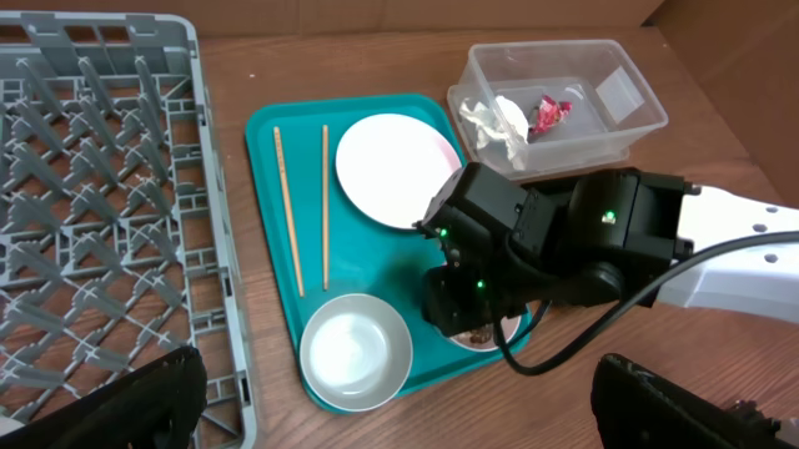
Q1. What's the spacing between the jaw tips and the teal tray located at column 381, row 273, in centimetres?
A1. 42.5 cm.

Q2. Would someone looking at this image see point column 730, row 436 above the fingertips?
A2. No.

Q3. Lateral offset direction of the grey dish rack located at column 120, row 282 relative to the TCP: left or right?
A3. Left.

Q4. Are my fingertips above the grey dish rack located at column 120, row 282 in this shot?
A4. No.

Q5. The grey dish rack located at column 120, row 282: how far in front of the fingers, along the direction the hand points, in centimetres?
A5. 28.5 cm.

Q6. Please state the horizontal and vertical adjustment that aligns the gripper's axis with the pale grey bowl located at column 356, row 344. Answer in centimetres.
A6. Left: 5.1 cm and down: 25.8 cm.

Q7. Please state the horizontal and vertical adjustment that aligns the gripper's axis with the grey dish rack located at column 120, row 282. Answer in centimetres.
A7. Left: 29.7 cm and down: 17.0 cm.

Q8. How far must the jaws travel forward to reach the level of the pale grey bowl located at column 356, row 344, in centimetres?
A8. 28.9 cm.

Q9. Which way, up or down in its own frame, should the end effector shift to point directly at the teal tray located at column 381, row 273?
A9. Down.

